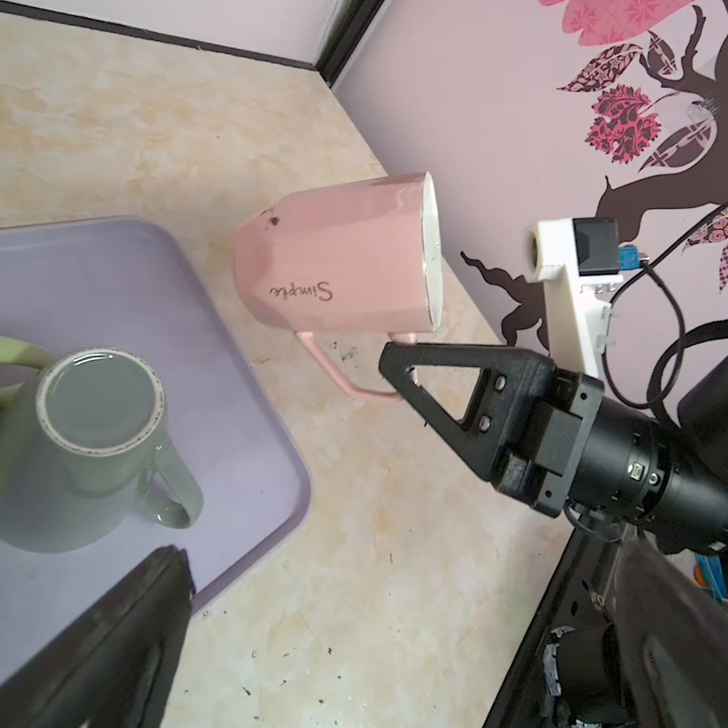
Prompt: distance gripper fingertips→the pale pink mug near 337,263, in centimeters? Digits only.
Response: 15.9

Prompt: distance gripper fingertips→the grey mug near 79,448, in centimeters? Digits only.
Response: 17.5

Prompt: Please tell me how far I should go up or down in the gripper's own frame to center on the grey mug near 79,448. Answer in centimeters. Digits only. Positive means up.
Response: -5.6

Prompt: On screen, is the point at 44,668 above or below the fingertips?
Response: below

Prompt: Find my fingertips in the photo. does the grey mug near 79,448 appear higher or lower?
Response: higher

